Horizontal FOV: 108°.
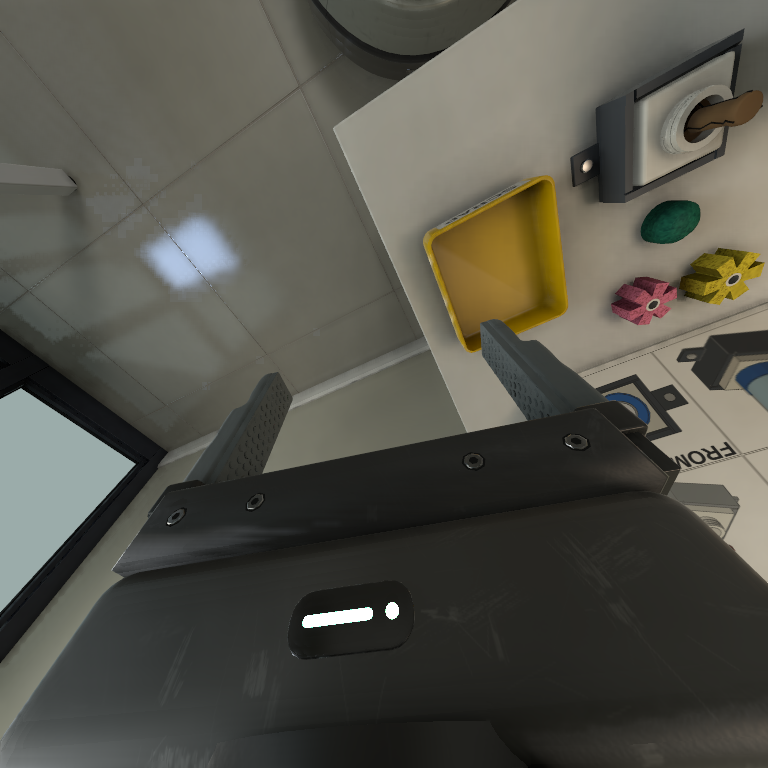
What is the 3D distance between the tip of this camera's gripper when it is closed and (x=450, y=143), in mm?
219

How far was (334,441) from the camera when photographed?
0.90 m

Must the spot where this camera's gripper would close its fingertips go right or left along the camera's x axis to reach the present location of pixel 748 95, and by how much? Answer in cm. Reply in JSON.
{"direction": "right", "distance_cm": 22.1}

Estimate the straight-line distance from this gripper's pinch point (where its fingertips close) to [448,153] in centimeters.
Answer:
21.5

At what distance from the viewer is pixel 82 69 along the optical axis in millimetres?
712

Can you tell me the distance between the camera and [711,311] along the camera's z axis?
325 millimetres

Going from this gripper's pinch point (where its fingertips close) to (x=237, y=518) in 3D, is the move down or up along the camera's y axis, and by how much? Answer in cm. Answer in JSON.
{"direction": "down", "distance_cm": 4.2}

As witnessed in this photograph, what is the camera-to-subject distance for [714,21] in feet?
0.66

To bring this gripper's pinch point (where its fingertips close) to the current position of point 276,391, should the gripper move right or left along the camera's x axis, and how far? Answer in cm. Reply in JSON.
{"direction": "left", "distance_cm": 5.5}

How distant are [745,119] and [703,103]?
0.04 m

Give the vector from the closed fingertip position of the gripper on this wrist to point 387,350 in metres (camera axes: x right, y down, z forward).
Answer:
(0.018, -0.133, 1.032)

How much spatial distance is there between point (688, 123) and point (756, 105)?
0.109 ft

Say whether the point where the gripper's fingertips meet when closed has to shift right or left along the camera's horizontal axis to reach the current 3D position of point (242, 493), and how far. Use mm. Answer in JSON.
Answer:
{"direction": "left", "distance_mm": 32}

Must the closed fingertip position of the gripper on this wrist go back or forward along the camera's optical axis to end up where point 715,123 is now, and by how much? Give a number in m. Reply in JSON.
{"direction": "forward", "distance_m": 0.028}

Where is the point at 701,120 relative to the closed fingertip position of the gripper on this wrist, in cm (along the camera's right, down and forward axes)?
(21.8, -16.8, 3.4)

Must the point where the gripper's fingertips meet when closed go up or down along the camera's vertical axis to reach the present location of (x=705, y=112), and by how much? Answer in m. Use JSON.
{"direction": "up", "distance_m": 0.171}

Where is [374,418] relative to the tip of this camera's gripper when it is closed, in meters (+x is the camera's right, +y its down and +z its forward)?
(-0.029, 0.124, 0.744)

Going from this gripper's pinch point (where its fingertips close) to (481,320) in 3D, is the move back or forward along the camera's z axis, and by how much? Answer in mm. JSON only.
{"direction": "forward", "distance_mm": 167}

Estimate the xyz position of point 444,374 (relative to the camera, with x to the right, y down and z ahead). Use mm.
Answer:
(80, -13, 363)
